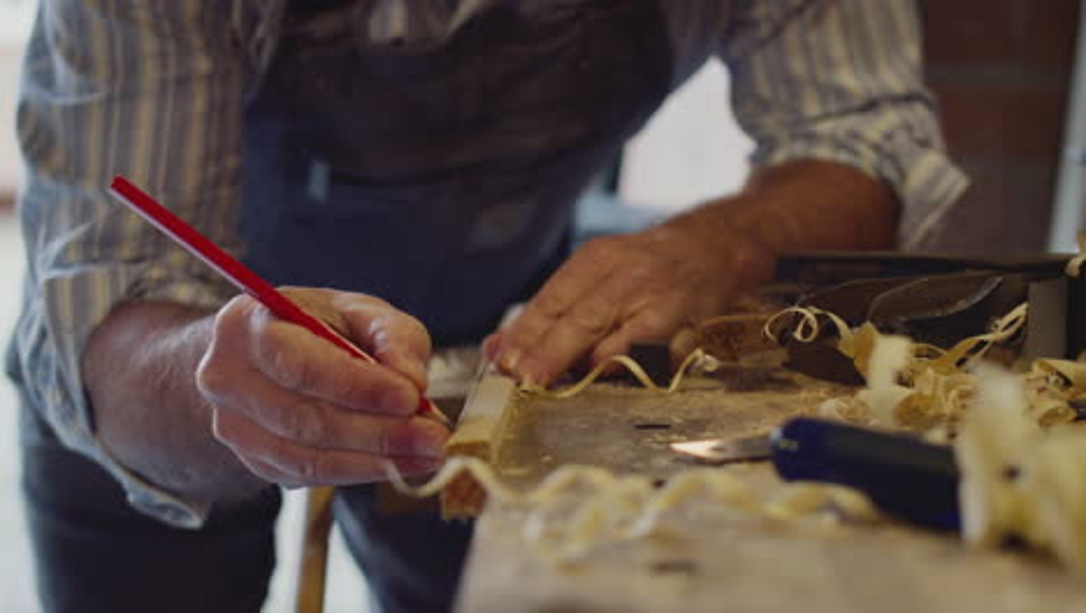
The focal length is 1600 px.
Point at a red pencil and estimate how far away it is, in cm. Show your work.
Pixel: (240, 275)
Endpoints: (112, 182), (449, 423)
Size in pixels = √((449 − 112)² + (423 − 182)²) = 414 px
Actual size ≈ 19.2 cm
Depth = focal length × actual size ÷ size in pixels = 1600 × 19.2 ÷ 414 = 74.2 cm
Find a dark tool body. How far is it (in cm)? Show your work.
Pixel: (855, 465)
Endpoints: (674, 444), (957, 488)
Size in pixels = √((957 − 674)² + (488 − 444)²) = 286 px
Actual size ≈ 11.3 cm
Depth = focal length × actual size ÷ size in pixels = 1600 × 11.3 ÷ 286 = 63.2 cm
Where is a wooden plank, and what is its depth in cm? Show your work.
Pixel: (479, 440)
Endpoints: (455, 516), (497, 372)
Size in pixels = √((497 − 455)² + (516 − 372)²) = 150 px
Actual size ≈ 6.8 cm
Depth = focal length × actual size ÷ size in pixels = 1600 × 6.8 ÷ 150 = 72.5 cm
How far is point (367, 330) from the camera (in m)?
0.790
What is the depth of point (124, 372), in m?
0.931
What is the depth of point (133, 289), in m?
0.982
